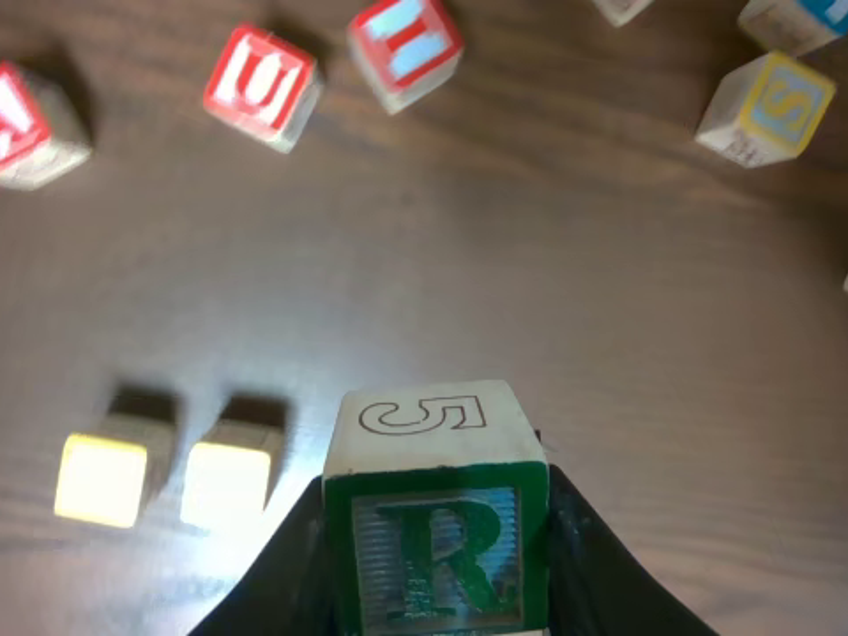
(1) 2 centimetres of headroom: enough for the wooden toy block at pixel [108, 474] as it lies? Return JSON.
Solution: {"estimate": false}
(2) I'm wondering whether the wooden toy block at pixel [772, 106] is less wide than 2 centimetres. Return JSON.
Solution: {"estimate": false}
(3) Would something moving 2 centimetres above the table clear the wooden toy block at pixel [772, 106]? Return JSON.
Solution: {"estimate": false}
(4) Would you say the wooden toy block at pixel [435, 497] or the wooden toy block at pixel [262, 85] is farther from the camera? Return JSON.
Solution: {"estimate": "wooden toy block at pixel [262, 85]"}
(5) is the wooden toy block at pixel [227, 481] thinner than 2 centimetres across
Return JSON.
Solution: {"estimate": false}
